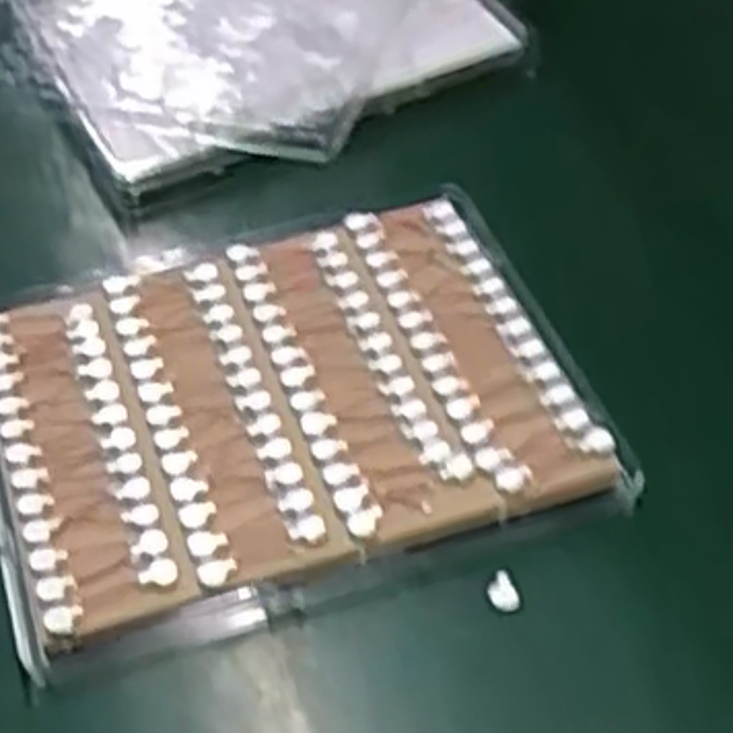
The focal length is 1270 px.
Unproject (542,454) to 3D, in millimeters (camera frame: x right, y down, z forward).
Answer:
(60, 30, 439)

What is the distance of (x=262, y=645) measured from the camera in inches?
16.23

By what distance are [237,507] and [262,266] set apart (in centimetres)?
11.6

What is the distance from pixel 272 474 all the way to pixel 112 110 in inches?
8.39

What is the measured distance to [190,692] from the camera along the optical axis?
40.1 cm

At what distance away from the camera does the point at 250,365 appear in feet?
1.54

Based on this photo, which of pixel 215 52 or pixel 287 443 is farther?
pixel 215 52

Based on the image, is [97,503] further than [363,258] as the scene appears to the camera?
No

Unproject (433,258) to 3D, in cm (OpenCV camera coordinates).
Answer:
(2.6, -4.2, 50.1)

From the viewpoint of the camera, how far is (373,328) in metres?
0.48

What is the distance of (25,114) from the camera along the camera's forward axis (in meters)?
0.58

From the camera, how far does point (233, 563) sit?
408mm

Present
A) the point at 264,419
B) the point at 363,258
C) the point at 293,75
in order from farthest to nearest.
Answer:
the point at 293,75 > the point at 363,258 > the point at 264,419

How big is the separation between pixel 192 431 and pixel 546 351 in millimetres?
132

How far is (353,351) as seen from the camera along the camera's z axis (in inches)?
18.54

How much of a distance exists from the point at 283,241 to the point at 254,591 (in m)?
0.16

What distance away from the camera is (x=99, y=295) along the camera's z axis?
49.5 centimetres

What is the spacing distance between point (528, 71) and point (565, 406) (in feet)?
0.74

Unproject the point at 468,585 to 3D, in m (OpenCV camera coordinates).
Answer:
(0.034, 0.073, 0.423)

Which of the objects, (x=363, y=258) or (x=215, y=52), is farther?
(x=215, y=52)

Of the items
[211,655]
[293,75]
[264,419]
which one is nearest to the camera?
[211,655]

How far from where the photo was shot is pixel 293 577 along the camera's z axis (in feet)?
1.35

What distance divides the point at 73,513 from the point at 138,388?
59 mm
